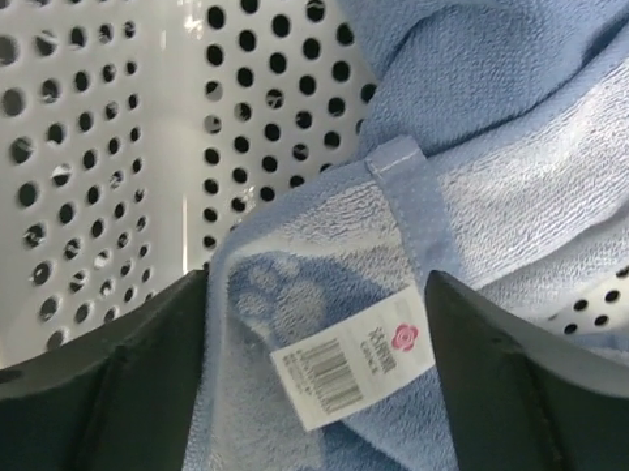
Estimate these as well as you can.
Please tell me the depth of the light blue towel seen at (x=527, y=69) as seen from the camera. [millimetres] Around 150 millimetres.
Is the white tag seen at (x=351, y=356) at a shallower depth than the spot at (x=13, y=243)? No.
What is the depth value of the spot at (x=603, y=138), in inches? It's 6.6 inches away.
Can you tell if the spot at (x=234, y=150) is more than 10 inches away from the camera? No.
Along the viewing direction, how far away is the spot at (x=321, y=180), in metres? Depth: 0.158 metres.
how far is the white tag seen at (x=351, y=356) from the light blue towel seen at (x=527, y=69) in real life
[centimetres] About 10.3 centimetres, straight-line.
